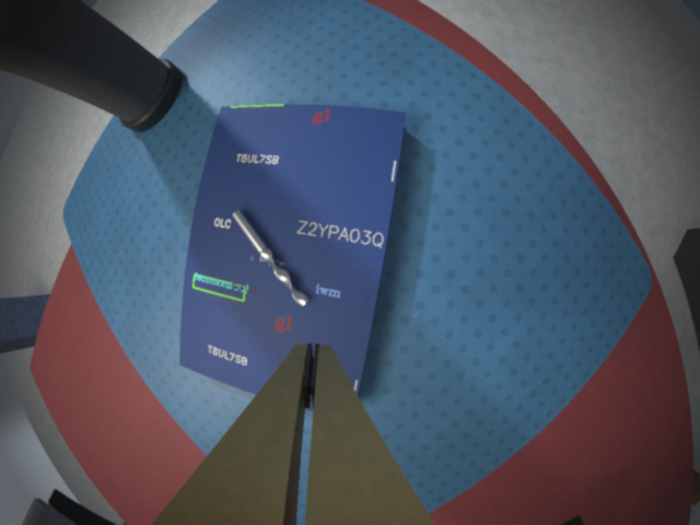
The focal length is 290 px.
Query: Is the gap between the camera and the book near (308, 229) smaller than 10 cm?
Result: no
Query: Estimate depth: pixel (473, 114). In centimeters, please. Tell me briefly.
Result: Pixel (473, 114) lies at roughly 19.7 cm from the camera.
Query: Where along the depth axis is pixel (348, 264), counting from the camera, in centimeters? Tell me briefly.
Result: The range from the camera to pixel (348, 264) is 18.7 cm.
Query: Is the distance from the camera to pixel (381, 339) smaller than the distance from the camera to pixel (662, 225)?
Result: yes
